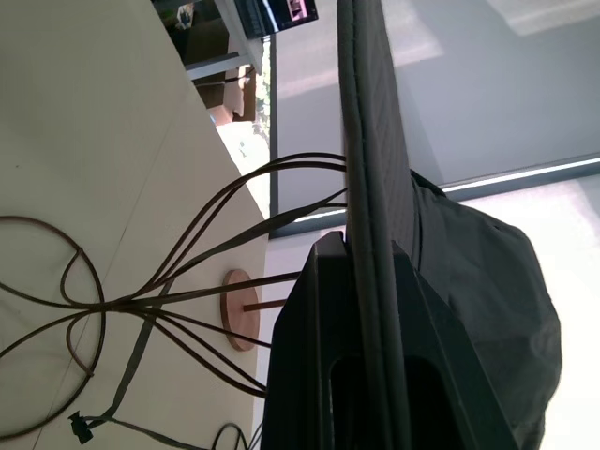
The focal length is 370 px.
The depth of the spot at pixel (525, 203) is 91.3cm.
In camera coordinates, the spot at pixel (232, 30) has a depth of 108.5cm.
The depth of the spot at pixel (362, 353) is 6.1cm.
